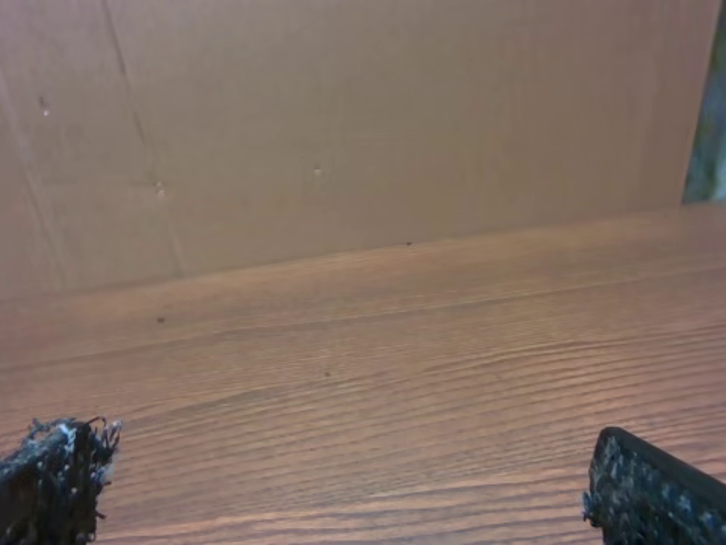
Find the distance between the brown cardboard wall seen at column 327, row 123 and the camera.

0.575 m

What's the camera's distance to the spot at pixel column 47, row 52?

0.519 m

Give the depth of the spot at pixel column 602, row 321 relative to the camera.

0.440 m

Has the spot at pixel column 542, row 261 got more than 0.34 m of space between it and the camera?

yes

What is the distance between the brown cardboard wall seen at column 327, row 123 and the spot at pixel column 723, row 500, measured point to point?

0.556 m

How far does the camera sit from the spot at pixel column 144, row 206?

0.595 m

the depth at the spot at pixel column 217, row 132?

0.568 m

